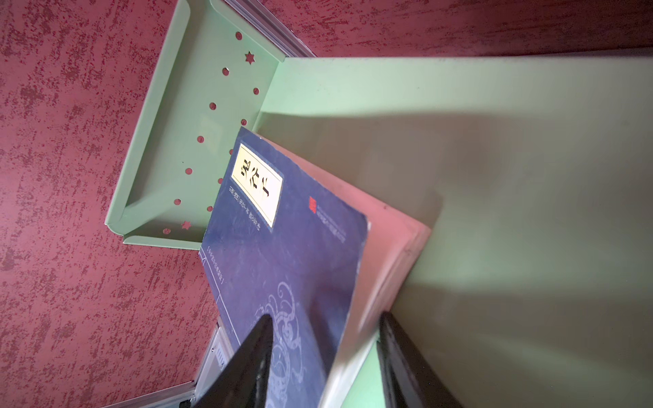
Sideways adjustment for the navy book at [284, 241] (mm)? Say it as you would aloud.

Left by twenty-two millimetres

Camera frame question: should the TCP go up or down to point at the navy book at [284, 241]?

Up

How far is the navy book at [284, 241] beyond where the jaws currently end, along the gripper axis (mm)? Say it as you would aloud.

Forty-three millimetres

